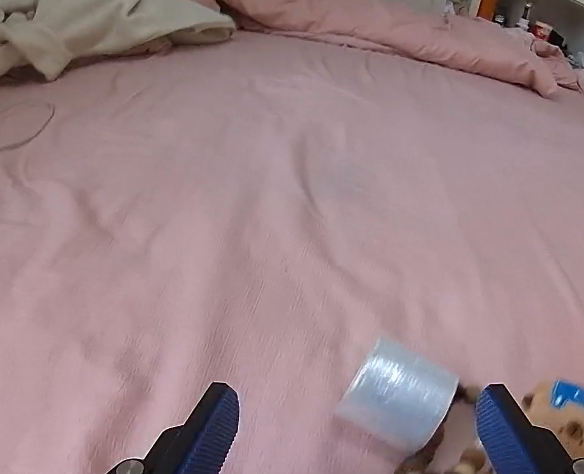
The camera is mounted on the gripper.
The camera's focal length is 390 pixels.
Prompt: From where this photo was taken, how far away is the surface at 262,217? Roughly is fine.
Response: about 29 centimetres

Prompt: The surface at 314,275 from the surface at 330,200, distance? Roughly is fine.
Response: about 9 centimetres

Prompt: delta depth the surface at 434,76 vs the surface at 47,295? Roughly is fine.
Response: about 54 centimetres

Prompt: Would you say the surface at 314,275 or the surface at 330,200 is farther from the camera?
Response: the surface at 330,200

